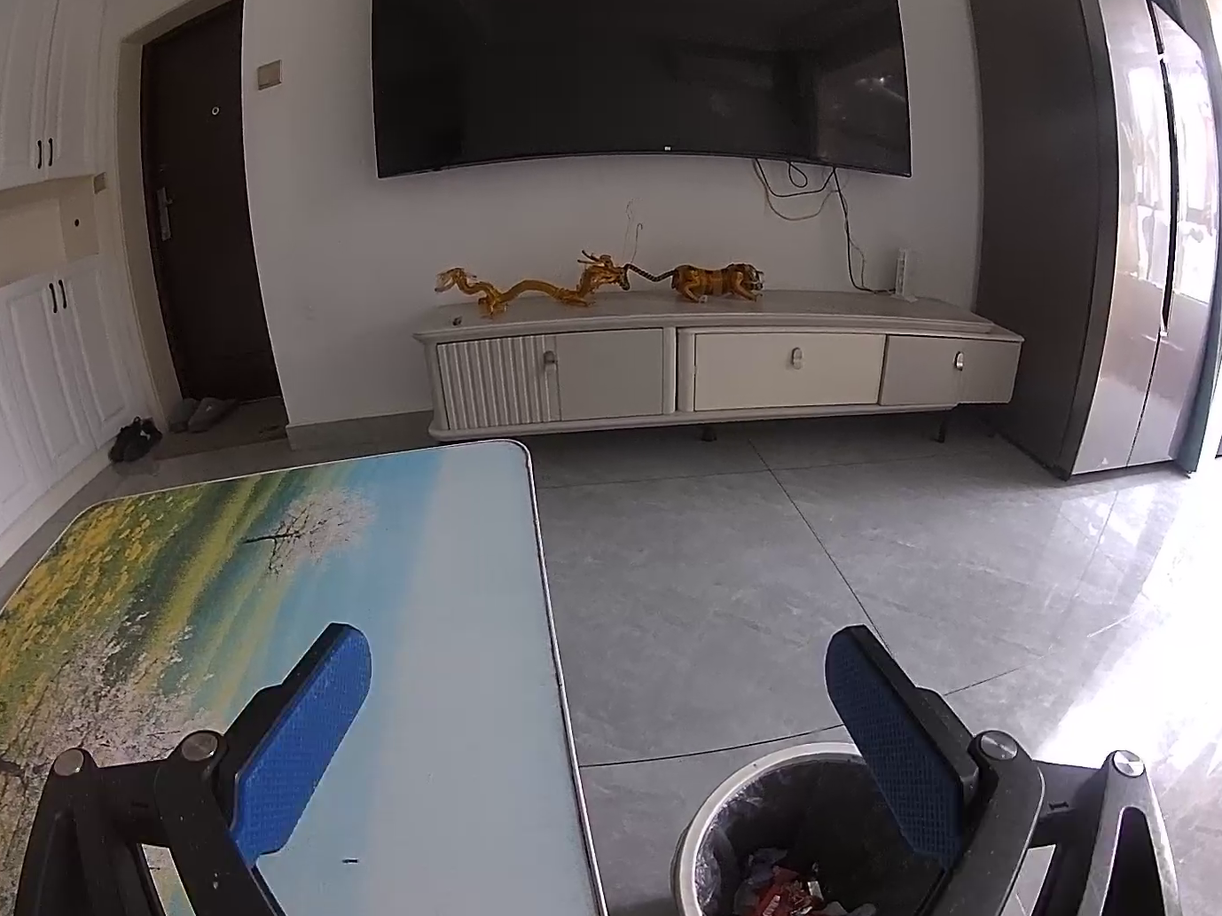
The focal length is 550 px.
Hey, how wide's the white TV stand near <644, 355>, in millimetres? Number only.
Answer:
322
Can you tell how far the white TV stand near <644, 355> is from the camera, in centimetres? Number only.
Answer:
131.2
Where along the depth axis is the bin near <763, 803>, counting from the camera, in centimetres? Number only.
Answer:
41.7
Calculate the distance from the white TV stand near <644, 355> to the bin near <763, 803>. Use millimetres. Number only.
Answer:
1075
